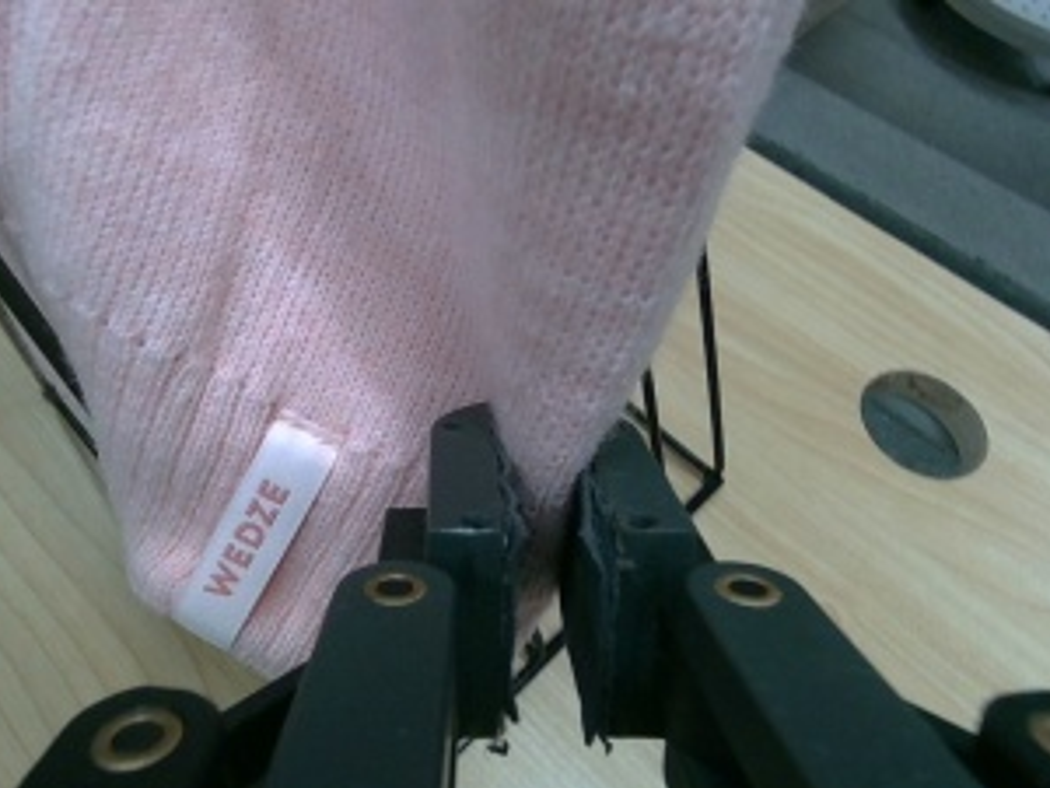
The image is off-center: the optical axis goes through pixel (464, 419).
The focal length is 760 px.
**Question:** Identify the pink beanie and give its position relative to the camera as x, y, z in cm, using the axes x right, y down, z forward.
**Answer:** (-1.7, -2.9, 10.8)

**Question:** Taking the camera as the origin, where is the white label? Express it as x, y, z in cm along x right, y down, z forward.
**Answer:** (-3.1, 1.1, 13.0)

